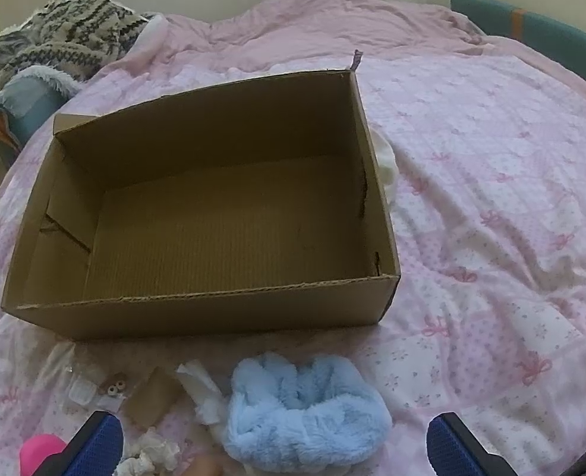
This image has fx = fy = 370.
- depth of pixel (x=261, y=6): 134cm
- distance from camera to pixel (x=61, y=439): 21cm
- pixel (x=160, y=66) z-depth: 98cm
- pixel (x=550, y=236) depth value: 31cm
- measured depth of pixel (x=33, y=248): 26cm
- pixel (x=233, y=84) camera range: 28cm
- depth reading for pixel (x=52, y=281): 28cm
